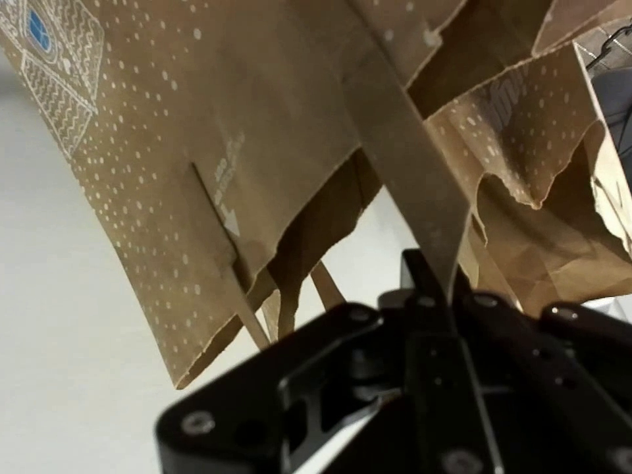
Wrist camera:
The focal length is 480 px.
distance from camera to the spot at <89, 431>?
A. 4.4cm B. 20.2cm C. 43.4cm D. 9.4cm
C.
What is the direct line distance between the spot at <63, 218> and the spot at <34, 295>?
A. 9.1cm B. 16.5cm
A.
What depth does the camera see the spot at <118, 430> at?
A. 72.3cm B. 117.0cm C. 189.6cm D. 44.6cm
D.
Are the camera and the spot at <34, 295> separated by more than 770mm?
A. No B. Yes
A.
